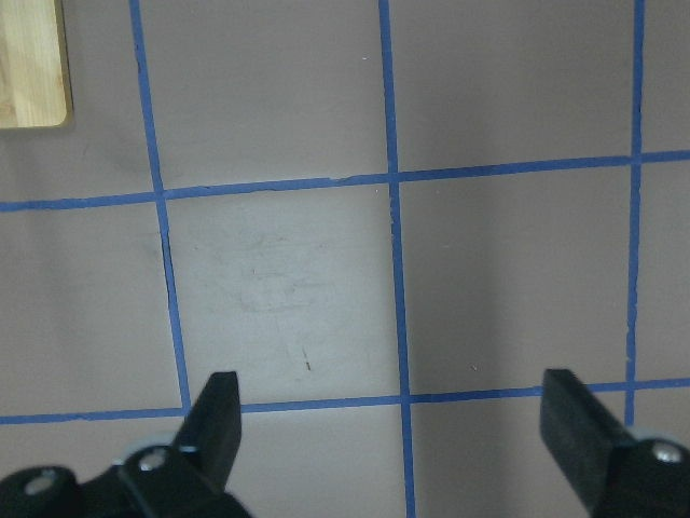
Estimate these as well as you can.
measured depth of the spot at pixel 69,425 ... 57 cm
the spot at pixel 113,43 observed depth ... 49 cm
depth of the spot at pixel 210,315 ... 54 cm
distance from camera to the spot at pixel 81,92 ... 50 cm
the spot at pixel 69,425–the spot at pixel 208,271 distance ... 24 cm
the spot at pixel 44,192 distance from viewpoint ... 52 cm
